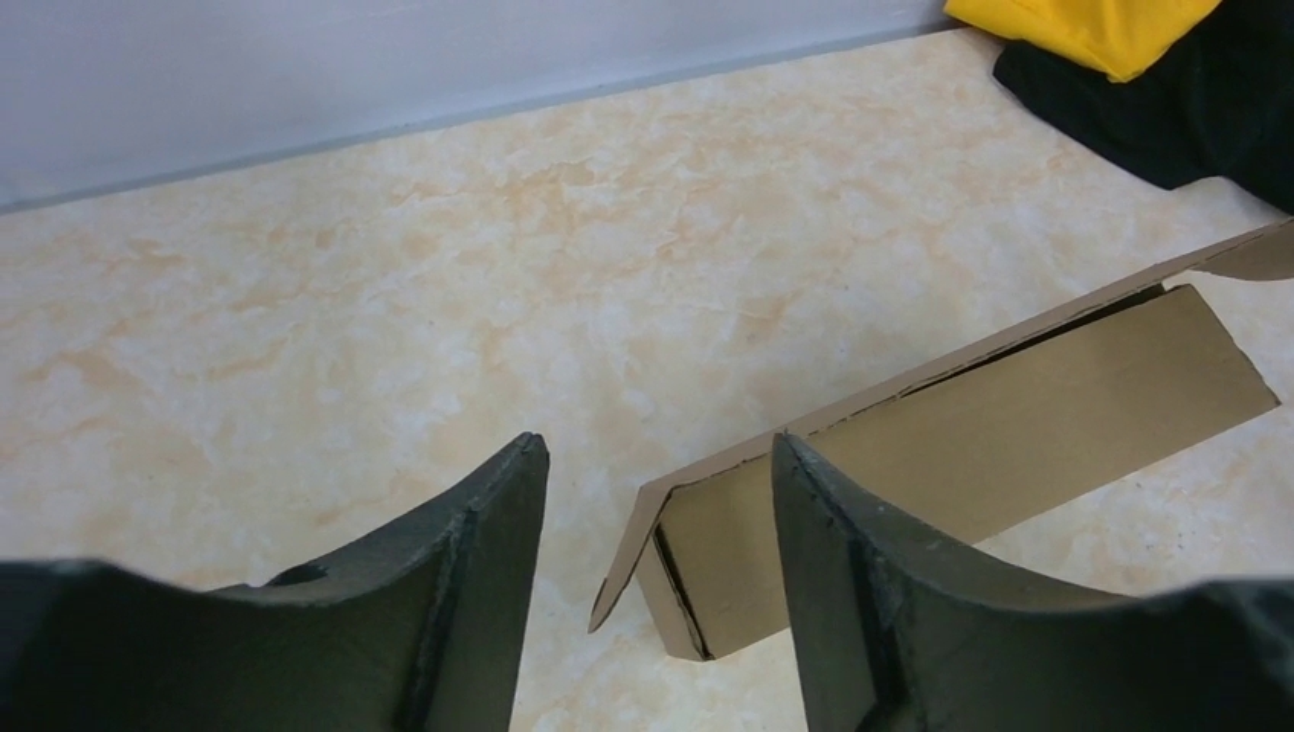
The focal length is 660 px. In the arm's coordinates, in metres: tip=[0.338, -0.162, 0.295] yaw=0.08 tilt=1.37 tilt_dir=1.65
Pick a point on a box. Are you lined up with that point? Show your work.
Box: at (1017, 423)
Spot straight below the gripper: (654, 550)
Gap right in the picture ≈ 0.140 m
Gap up in the picture ≈ 0.049 m
Picture right, in the arm's axes = (cos(yaw), sin(yaw)) = (cos(0.08), sin(0.08)) = (0.997, 0.080)
Picture up, in the arm's axes = (-sin(yaw), cos(yaw)) = (-0.080, 0.997)
Move = gap right × picture right + gap up × picture up = 0.140 × (0.997, 0.080) + 0.049 × (-0.080, 0.997) = (0.136, 0.060) m
New position = tip + move = (0.338, -0.162) + (0.136, 0.060) = (0.474, -0.102) m
Distance to move = √(0.136² + 0.060²) = 0.149 m
Lined up (within 0.02 m)? 0.149 ≥ 0.02, so no
